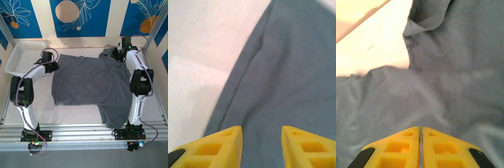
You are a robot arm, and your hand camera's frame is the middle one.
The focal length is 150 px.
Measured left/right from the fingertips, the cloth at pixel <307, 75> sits 65 mm right.
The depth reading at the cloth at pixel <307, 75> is 203 mm.
